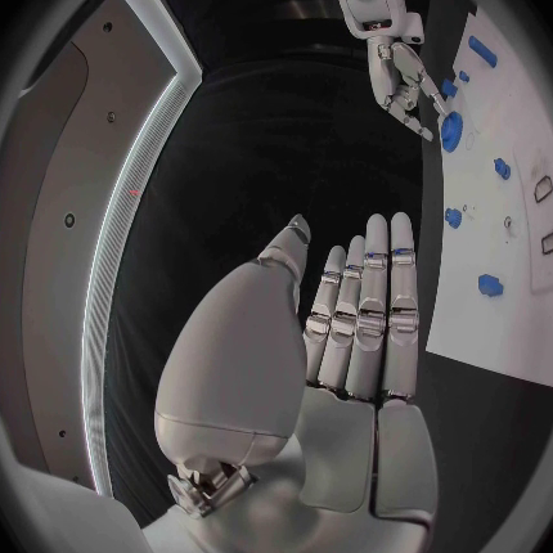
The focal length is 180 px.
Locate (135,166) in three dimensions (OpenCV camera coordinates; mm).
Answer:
(-1011, -638, 928)

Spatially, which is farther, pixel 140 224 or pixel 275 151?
pixel 140 224

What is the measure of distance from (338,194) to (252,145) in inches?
17.80

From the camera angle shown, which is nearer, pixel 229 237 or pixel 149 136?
pixel 229 237

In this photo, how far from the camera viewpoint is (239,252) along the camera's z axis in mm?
668

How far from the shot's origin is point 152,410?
2.232ft

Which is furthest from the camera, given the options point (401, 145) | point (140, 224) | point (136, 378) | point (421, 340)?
point (140, 224)

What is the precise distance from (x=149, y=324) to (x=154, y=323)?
0.048 metres

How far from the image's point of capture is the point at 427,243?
0.827 feet

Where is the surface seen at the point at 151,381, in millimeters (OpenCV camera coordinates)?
(-657, 429, 711)

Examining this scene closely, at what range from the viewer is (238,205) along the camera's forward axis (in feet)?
2.316

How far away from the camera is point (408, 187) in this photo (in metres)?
0.530

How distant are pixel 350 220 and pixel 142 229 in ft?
3.852

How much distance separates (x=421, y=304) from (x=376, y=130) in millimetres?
677

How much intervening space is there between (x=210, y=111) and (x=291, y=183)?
2.668 feet

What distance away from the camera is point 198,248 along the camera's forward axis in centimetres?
73.2

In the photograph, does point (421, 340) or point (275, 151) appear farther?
point (275, 151)

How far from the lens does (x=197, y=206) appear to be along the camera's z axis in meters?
0.778

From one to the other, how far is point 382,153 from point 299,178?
1.185 feet

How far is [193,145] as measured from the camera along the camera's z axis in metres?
0.892

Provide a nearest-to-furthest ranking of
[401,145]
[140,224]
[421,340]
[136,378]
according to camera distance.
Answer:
[421,340] → [401,145] → [136,378] → [140,224]

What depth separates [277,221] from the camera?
64.4 centimetres

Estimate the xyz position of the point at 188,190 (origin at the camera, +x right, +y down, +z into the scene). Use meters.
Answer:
(-0.466, -0.364, 0.823)
